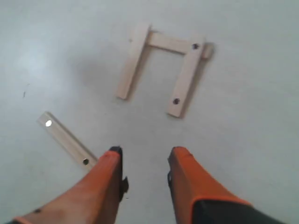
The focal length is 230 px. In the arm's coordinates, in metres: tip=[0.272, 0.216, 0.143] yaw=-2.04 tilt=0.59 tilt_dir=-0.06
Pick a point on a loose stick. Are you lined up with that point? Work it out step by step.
Loose stick: at (66, 140)
Spot straight below the gripper: (179, 153)
Offset right in the image ≈ -0.148 m
Offset up in the image ≈ 0.013 m
Image right, in the arm's axes = (cos(yaw), sin(yaw)) = (cos(-2.04), sin(-2.04)) = (-0.452, -0.892)
Image up, in the arm's axes = (-sin(yaw), cos(yaw)) = (0.892, -0.452)
Move = offset right · image right + offset up · image up = -0.148 · (-0.452, -0.892) + 0.013 · (0.892, -0.452) = (0.078, 0.126) m
Goal = tip + move = (0.272, 0.216) + (0.078, 0.126) = (0.350, 0.342) m
Length of the move = √(0.078² + 0.126²) = 0.148 m
Lined up (within 0.02 m)? 0.148 ≥ 0.02, so no
